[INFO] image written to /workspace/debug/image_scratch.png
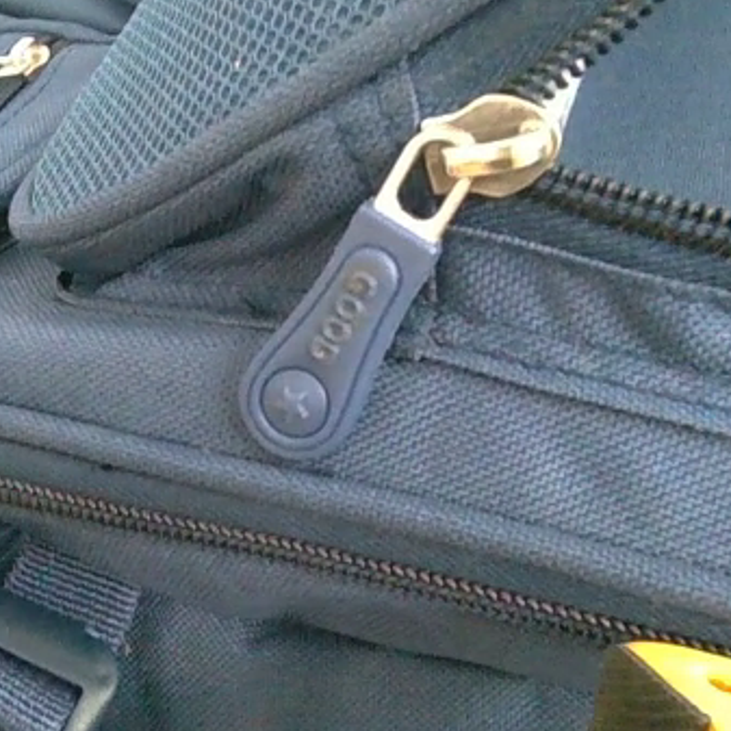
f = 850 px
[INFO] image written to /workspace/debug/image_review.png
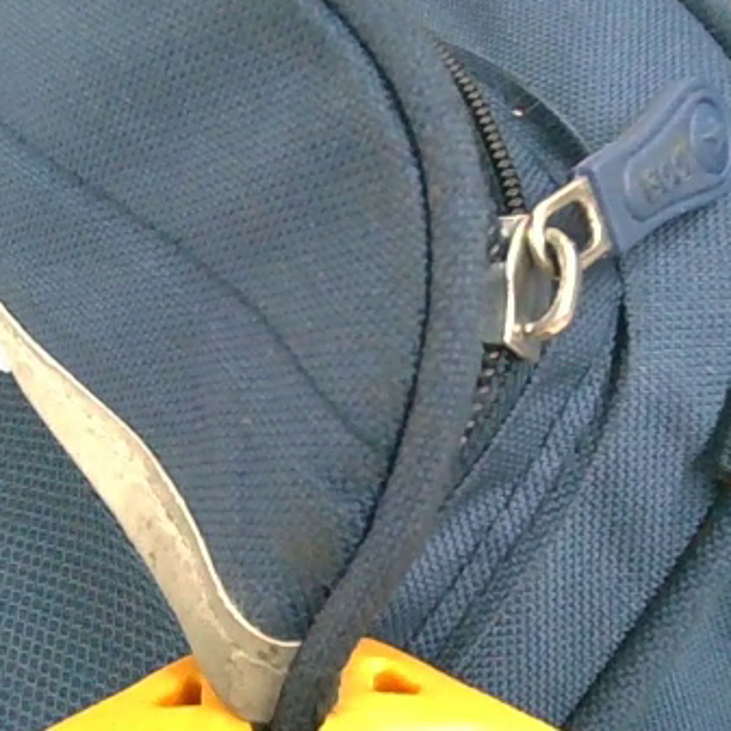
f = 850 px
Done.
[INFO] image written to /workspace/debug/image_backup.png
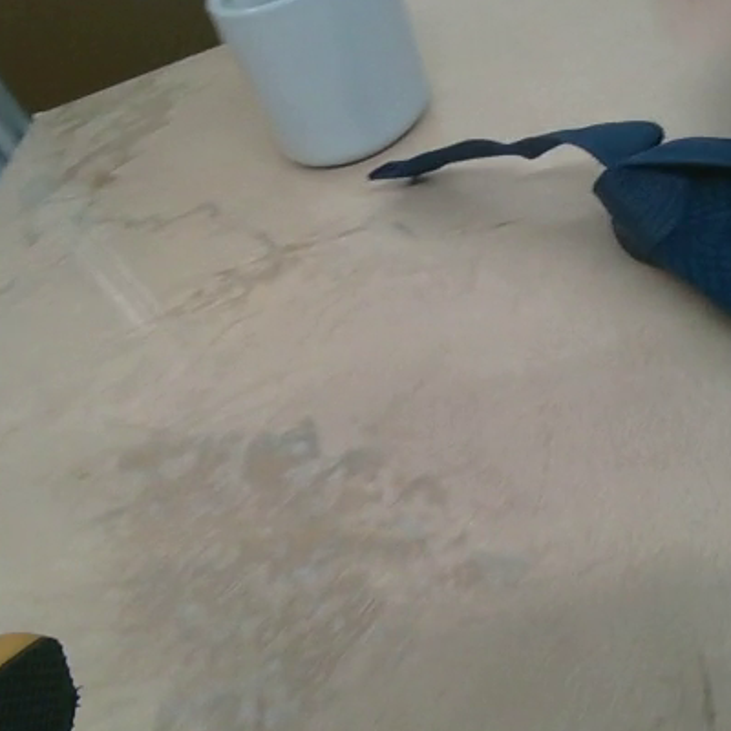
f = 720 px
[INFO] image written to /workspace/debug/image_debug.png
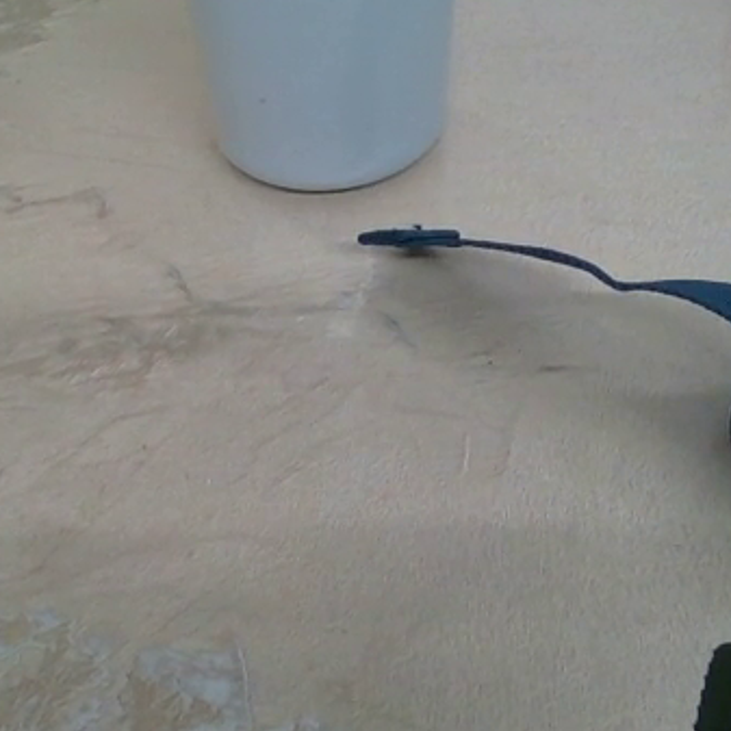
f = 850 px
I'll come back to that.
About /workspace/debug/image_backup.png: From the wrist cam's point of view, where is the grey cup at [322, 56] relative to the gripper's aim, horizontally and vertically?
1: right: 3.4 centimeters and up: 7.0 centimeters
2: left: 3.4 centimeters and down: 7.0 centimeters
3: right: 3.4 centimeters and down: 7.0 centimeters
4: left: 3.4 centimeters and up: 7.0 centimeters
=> 4: left: 3.4 centimeters and up: 7.0 centimeters
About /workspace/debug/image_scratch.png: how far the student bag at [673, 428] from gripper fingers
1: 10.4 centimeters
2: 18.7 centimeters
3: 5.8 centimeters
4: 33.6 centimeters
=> 3: 5.8 centimeters
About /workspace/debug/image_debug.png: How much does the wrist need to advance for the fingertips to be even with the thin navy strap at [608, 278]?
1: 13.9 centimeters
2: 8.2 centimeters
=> 1: 13.9 centimeters
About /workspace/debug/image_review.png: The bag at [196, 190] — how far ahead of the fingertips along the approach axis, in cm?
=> 1.2 centimeters
